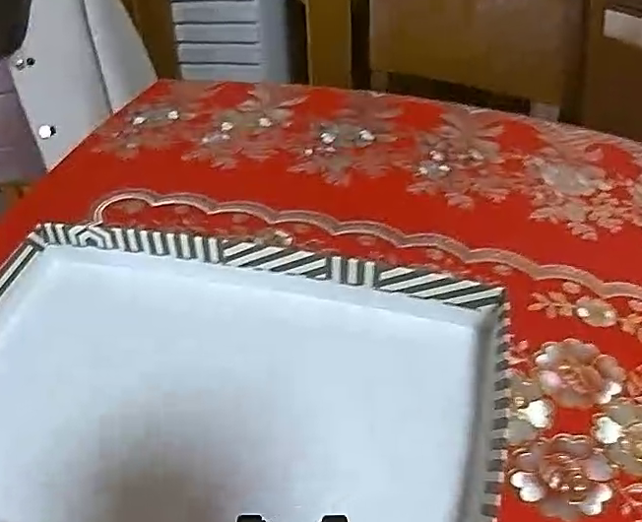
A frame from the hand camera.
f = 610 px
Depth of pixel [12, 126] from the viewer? 917 mm
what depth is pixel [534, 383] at 345 mm
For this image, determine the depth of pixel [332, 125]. 594 mm
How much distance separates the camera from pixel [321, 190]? 502 mm
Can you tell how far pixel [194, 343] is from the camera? 366 mm
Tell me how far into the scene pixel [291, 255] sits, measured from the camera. 380 mm
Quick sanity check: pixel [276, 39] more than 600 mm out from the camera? yes
